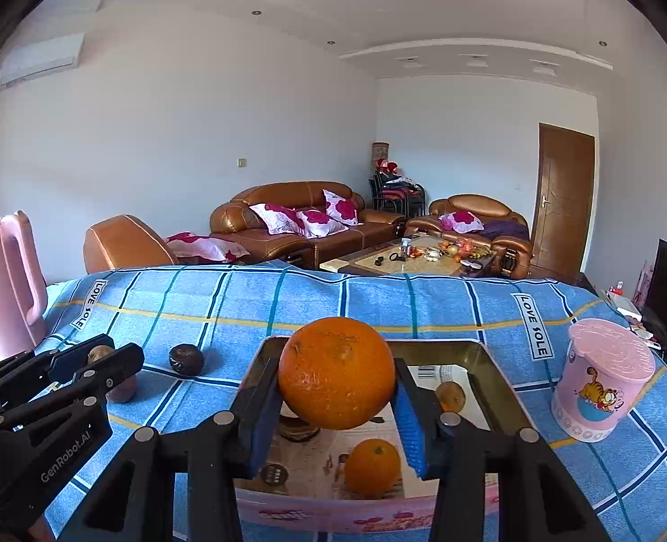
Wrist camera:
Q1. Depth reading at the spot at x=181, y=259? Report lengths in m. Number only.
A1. 1.18

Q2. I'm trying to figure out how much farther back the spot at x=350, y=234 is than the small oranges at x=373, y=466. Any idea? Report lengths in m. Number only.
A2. 2.51

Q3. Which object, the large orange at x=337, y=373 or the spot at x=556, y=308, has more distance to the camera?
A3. spot at x=556, y=308

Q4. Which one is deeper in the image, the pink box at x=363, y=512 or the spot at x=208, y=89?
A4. spot at x=208, y=89

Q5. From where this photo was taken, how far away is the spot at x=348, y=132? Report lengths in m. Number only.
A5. 3.66

